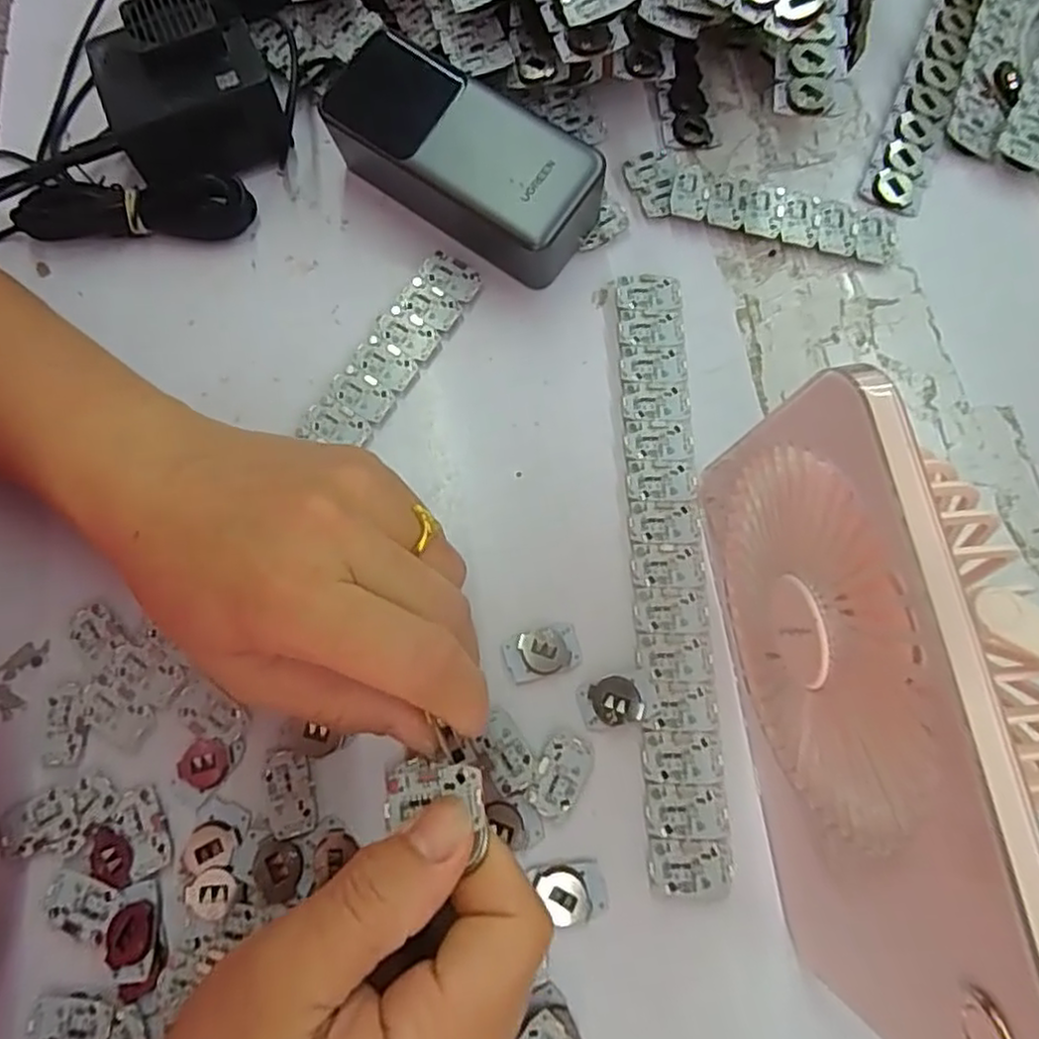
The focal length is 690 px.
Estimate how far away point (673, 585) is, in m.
0.286
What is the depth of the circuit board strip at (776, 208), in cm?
33.9
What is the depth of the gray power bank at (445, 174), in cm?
32.3
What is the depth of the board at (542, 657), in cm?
27.9
